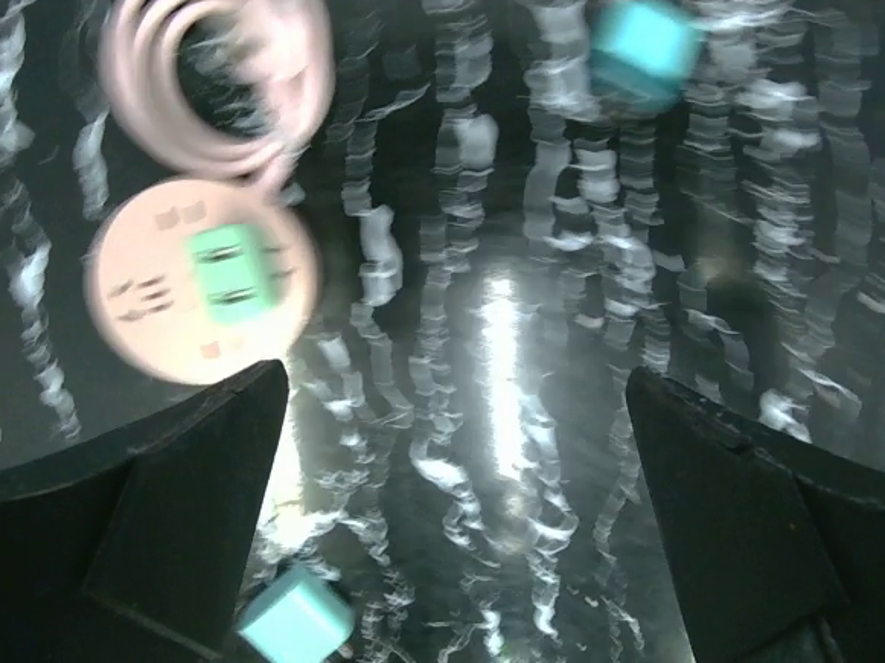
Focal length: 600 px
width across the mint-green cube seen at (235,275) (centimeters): 3
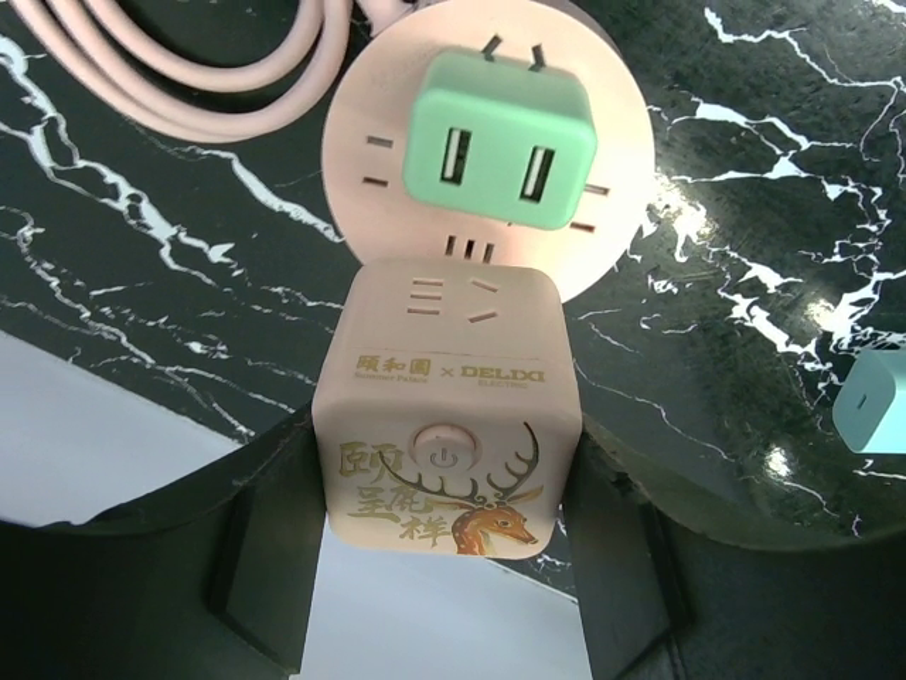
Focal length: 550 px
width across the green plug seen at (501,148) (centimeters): 4
